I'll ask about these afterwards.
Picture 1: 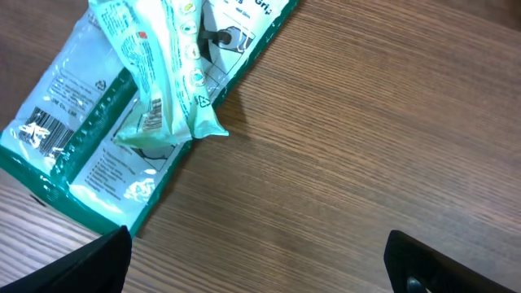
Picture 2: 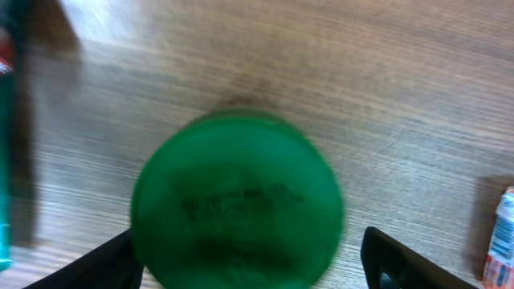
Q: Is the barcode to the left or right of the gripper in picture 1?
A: left
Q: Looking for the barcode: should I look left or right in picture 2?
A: right
